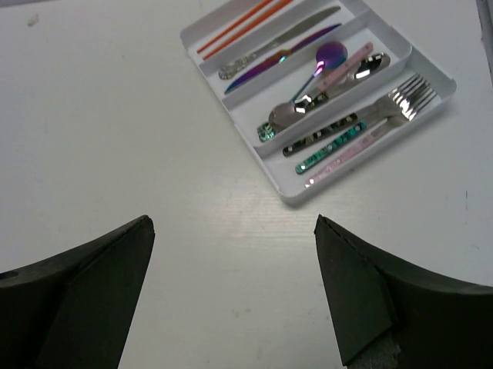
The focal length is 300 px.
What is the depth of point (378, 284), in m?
0.08
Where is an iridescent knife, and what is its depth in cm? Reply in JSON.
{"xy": [280, 57], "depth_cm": 48.6}
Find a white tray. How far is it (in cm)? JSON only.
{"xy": [249, 105], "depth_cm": 47.3}
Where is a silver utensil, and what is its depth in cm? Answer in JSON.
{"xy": [229, 69], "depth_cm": 49.9}
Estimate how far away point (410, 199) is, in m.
0.39
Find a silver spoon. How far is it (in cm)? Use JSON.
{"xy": [286, 113], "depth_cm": 42.9}
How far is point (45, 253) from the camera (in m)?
0.48
